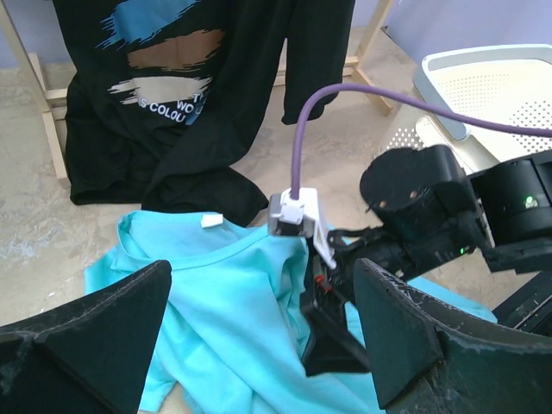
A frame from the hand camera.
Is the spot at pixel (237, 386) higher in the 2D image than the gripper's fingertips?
no
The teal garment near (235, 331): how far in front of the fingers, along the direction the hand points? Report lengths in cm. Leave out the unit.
6.5
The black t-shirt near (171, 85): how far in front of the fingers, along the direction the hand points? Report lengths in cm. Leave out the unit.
35.0
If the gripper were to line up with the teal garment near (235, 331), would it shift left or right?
left
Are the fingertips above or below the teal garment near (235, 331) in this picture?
above
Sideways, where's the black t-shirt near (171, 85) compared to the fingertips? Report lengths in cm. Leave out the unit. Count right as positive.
-13.8
